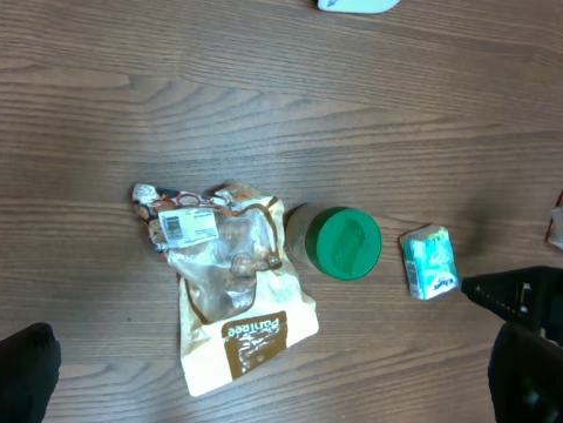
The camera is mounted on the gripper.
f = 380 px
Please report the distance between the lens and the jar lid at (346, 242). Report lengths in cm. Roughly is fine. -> Close to 35 cm.
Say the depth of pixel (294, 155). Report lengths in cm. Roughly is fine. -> The camera is 41 cm from pixel (294, 155).
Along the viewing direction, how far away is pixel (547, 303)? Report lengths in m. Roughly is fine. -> Depth: 0.36 m.
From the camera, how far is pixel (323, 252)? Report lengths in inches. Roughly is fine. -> Around 13 in.
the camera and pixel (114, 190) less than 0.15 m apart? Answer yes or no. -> No
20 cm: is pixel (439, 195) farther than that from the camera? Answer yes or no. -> Yes
